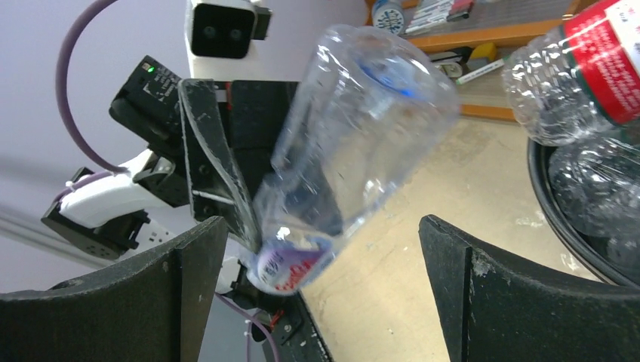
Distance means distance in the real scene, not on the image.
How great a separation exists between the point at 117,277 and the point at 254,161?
0.576 ft

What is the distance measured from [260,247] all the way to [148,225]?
1.538 ft

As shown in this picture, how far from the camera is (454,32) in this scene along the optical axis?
1.789 feet

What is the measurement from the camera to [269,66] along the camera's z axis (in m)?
0.77

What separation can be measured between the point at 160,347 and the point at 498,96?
0.67 meters

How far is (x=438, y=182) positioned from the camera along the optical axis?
0.61m

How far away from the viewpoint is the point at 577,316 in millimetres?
56

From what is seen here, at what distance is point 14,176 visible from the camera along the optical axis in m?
0.67

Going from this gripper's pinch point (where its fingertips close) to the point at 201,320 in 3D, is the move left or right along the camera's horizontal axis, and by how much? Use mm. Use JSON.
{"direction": "left", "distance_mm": 45}

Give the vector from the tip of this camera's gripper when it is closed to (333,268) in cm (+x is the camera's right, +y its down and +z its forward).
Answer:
(1.8, 15.7, 53.1)

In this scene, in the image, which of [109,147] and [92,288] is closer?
[92,288]

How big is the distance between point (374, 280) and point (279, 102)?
43.2 cm

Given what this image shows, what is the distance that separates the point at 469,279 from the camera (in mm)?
99

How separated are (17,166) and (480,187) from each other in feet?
2.95

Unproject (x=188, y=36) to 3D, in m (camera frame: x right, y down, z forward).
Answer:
(-0.096, -0.104, 0.226)

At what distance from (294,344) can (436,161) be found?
1.488ft

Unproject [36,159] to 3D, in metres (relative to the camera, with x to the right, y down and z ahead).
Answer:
(-0.604, -0.054, 0.671)

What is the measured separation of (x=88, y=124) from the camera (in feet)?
2.23

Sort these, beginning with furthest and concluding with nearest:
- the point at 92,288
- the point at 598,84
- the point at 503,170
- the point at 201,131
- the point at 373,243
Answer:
the point at 373,243 > the point at 503,170 > the point at 201,131 > the point at 598,84 > the point at 92,288

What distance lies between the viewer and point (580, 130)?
0.17m

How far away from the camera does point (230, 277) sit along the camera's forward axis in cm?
61.8

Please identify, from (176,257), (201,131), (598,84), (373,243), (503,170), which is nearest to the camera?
(176,257)

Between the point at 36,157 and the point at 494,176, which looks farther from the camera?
the point at 36,157

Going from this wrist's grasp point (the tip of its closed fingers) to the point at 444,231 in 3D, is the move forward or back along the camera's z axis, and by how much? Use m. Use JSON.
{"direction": "back", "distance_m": 0.030}

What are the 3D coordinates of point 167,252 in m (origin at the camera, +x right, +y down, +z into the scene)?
(-0.048, 0.020, 0.098)

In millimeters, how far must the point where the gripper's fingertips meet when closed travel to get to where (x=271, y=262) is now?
47

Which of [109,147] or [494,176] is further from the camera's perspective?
[109,147]
